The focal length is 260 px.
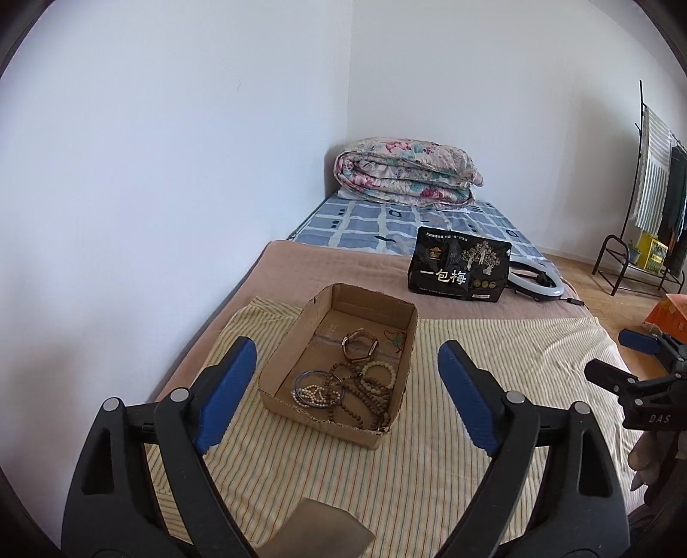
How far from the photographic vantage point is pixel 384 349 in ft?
1.413

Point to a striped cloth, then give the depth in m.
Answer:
(387, 472), 0.252 m

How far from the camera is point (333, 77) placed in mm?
1068

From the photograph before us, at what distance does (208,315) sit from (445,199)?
1169 mm

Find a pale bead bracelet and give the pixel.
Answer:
(379,374)

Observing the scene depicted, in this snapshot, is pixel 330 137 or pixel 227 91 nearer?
pixel 227 91

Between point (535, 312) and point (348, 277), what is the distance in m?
0.486

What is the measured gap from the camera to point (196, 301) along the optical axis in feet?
1.455

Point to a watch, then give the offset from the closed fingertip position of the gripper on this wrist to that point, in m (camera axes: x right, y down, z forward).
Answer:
(360, 344), offset (0.027, 0.090, 0.306)

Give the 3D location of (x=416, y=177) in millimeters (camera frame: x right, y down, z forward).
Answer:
(354, -456, 1203)

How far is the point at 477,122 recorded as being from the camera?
136.4 cm

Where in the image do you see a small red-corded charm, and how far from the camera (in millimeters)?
(397,339), 451 millimeters

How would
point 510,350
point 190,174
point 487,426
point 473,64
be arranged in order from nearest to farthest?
1. point 487,426
2. point 190,174
3. point 510,350
4. point 473,64

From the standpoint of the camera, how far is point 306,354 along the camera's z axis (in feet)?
1.352

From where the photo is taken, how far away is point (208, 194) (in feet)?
1.423

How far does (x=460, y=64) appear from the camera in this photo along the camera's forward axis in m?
1.186

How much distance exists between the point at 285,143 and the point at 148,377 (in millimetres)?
710

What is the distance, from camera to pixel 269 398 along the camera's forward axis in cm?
28.1

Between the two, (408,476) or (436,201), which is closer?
(408,476)

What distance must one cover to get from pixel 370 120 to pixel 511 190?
1.083 m

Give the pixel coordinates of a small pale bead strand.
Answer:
[311,393]

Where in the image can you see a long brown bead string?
(365, 401)

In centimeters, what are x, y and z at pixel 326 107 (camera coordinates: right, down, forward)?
(-8.2, -76.1, 106.8)
